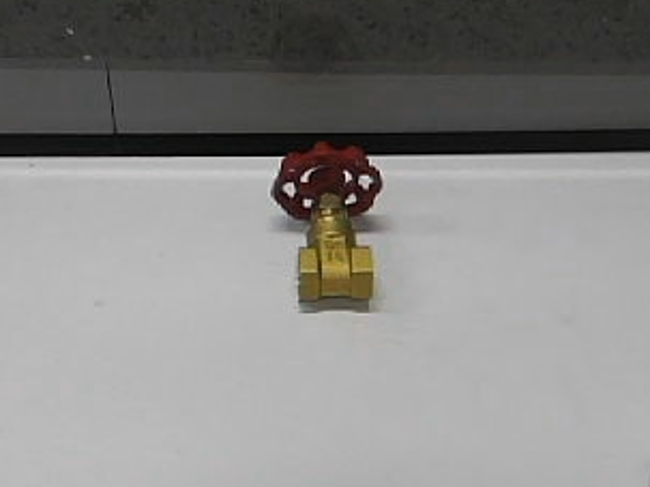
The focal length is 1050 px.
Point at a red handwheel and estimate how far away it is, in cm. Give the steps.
Position in the image: (322, 170)
Opposite edges: (274, 183), (381, 174)
Apparent size = √((381 - 274)² + (183 - 174)²) = 107 px
True size ≈ 5.1 cm
Distance = focal length · true size / apparent size = 1050 · 5.1 / 107 = 50.0 cm
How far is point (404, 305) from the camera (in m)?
0.484
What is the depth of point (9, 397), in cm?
43.3
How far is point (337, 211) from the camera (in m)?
0.494
